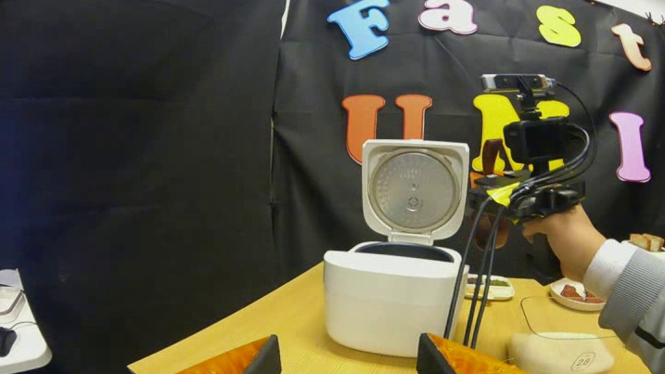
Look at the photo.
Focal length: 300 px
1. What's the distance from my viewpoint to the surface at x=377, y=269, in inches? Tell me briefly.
The range from the camera to the surface at x=377, y=269 is 14.5 inches.
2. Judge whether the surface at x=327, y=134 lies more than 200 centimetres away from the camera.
no
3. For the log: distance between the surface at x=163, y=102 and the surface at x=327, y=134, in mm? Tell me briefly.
Between the surface at x=163, y=102 and the surface at x=327, y=134, the distance is 556 millimetres.
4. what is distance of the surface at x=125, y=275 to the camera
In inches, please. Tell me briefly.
The surface at x=125, y=275 sits 24.6 inches from the camera.
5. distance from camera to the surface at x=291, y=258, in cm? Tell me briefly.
The surface at x=291, y=258 lies at roughly 107.2 centimetres from the camera.
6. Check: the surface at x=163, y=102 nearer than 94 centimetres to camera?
yes
